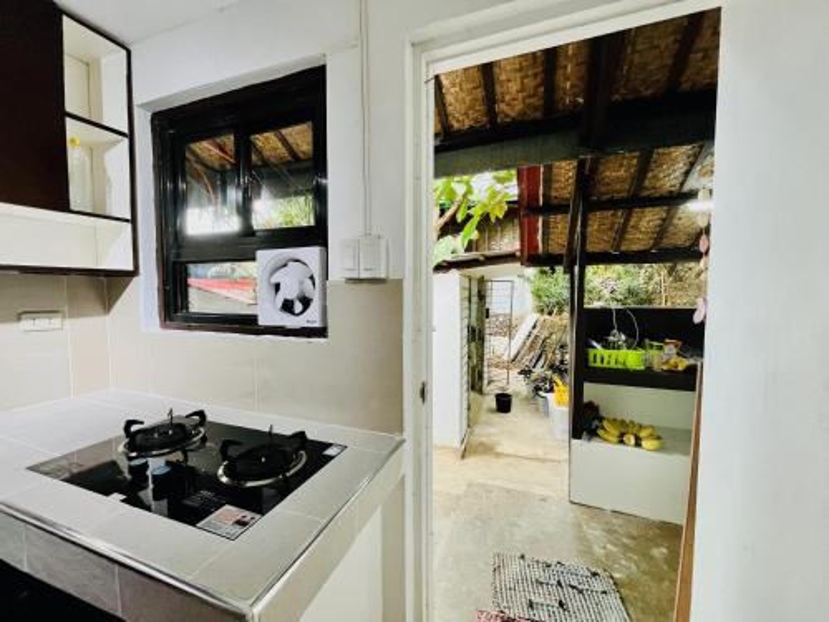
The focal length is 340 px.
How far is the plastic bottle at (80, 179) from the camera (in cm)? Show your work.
Edge pixels: (78, 136), (82, 212)
True size ≈ 27.2 cm
Size in the image = √((82 − 78)² + (212 − 136)²) = 76 px
Depth = focal length × true size ÷ size in the image = 340 × 27.2 ÷ 76 = 121.7 cm
